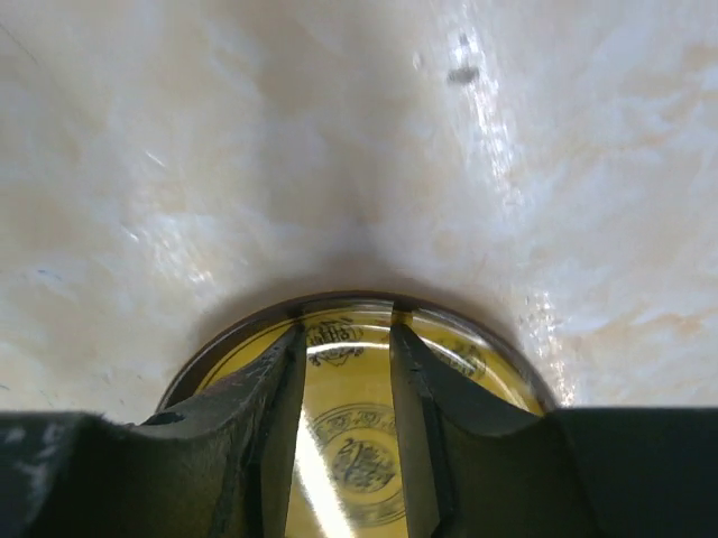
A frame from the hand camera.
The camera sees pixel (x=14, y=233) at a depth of 13.2 cm.
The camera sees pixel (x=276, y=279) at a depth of 14.2 cm.
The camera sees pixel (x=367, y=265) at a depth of 13.9 cm.
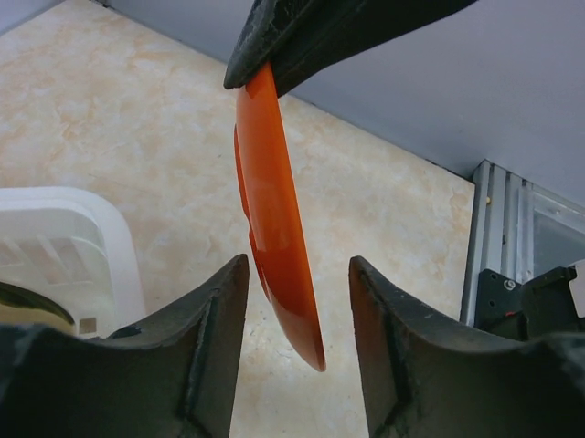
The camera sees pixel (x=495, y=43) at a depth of 45.4 cm.
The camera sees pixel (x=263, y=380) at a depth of 34.1 cm.
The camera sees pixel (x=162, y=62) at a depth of 52.9 cm.
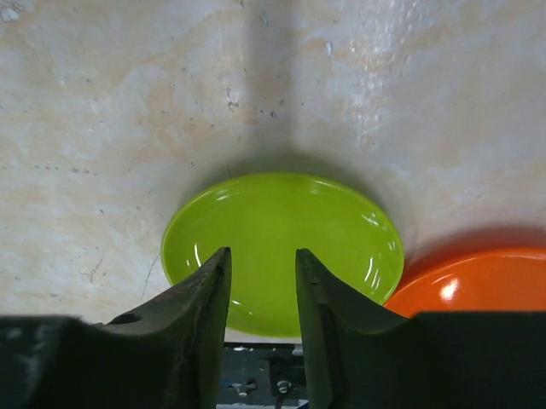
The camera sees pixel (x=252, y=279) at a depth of 23.9 cm.
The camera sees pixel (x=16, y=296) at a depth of 27.6 cm.
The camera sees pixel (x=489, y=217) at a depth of 20.0 cm.
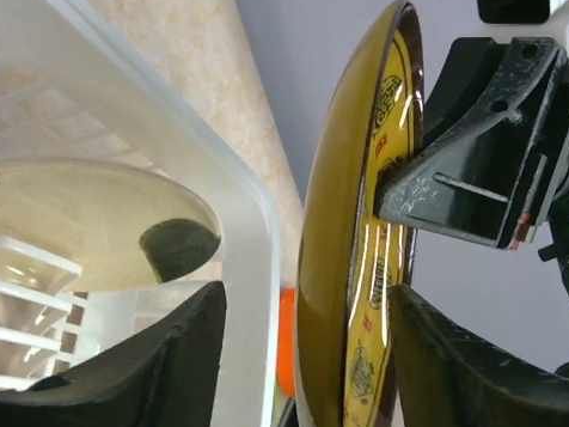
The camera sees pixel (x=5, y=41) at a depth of 20.9 cm.
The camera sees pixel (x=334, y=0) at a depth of 65.9 cm.
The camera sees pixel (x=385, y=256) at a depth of 19.7 cm.
